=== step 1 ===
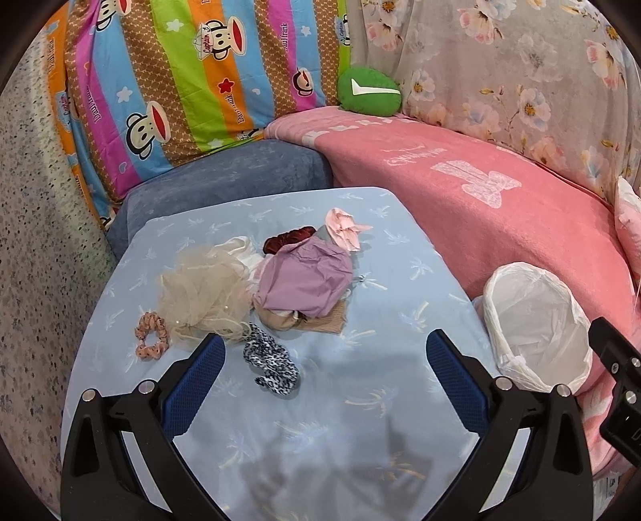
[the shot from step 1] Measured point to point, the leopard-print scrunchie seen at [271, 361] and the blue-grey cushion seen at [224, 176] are 666 mm apart.
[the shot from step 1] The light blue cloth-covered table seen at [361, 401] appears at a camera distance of 232 mm.
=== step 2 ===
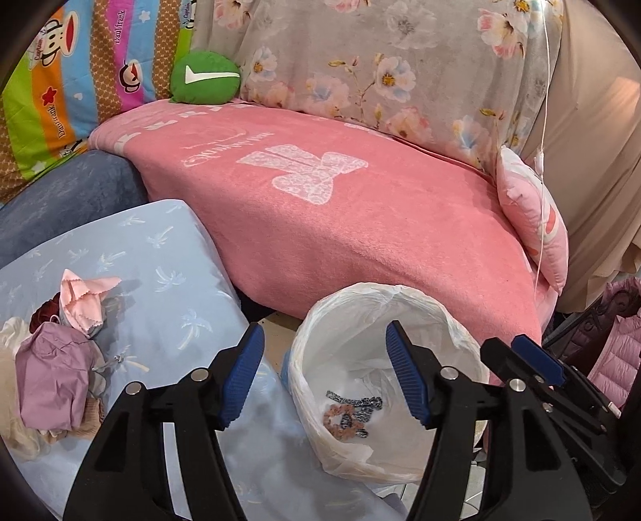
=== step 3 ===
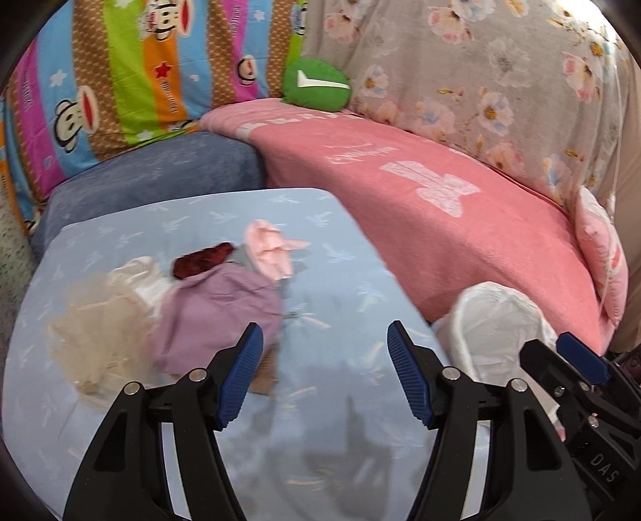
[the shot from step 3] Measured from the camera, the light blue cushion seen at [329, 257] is 354 mm away.
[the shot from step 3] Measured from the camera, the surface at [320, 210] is 447 mm away.
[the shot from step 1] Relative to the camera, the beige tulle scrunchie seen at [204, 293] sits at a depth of 284 mm.
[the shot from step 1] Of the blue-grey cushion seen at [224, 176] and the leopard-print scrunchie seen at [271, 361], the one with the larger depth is the blue-grey cushion.
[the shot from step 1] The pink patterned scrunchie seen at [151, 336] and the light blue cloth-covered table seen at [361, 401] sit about 308 mm from each other.
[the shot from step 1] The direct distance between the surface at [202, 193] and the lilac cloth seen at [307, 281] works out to 545 mm.
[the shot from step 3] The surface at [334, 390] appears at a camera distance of 214 mm.
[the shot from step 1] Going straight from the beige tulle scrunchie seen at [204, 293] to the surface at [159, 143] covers 817 mm.
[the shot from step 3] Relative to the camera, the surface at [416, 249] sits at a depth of 458 mm.
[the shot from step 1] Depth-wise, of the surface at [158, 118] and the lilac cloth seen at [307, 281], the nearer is the lilac cloth seen at [307, 281].
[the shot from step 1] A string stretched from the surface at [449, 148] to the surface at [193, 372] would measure 912 mm.
